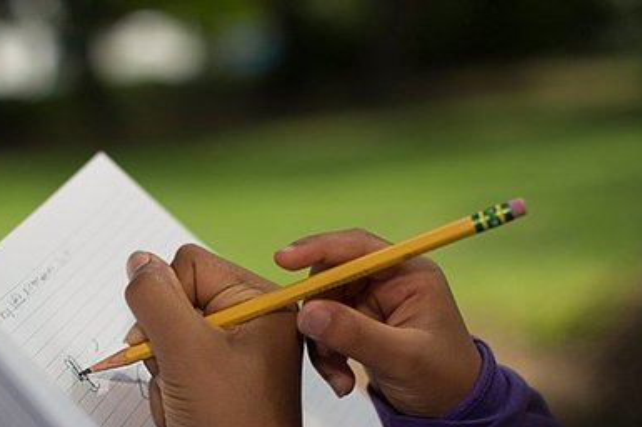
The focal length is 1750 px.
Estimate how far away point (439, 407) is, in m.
0.665
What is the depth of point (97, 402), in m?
0.669
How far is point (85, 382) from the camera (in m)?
0.674
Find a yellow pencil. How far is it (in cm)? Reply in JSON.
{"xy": [337, 276], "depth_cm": 63.4}
